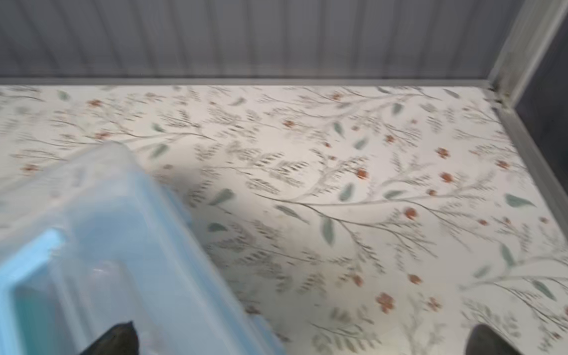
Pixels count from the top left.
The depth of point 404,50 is 52.5 cm.
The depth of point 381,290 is 33.2 cm.
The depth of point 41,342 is 21.2 cm.
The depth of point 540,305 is 31.5 cm.
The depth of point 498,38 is 49.8 cm.
